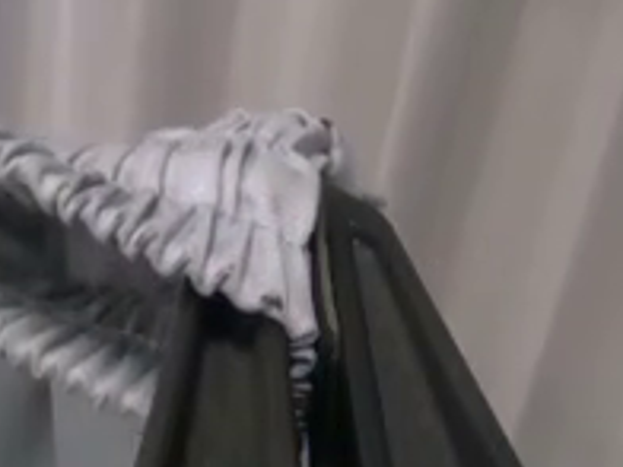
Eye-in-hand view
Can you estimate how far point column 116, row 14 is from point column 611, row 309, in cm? It comes to 78.4 cm.
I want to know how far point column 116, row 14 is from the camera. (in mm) About 1474 mm.
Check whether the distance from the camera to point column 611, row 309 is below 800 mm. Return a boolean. False
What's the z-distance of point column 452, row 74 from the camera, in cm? The camera is 125.0 cm from point column 452, row 74.
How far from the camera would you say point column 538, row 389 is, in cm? 133.1 cm or so.
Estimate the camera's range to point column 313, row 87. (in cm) Around 134.1 cm.
